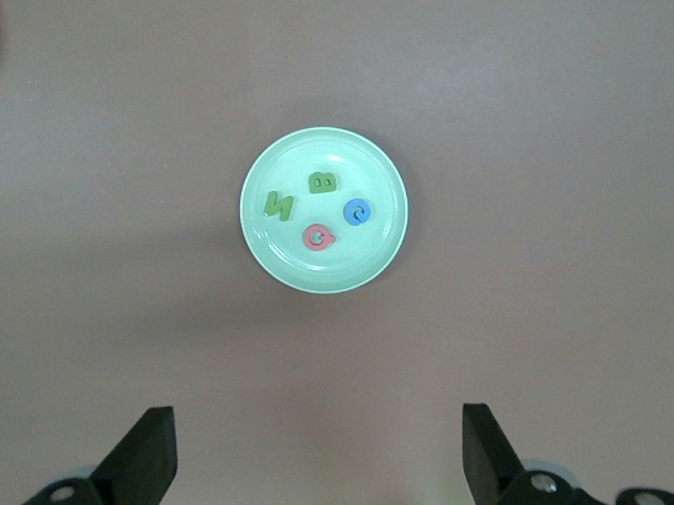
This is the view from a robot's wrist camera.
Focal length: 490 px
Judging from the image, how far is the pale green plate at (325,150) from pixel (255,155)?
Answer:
The 3D distance between the pale green plate at (325,150) and pixel (255,155) comes to 8.4cm.
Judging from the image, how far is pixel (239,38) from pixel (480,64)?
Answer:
The 3D distance between pixel (239,38) and pixel (480,64) comes to 28.2cm.
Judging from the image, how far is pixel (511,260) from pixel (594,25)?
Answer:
The 3D distance between pixel (511,260) and pixel (594,25) comes to 28.8cm.
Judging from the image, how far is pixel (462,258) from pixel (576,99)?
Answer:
The 3D distance between pixel (462,258) and pixel (576,99) comes to 23.0cm.
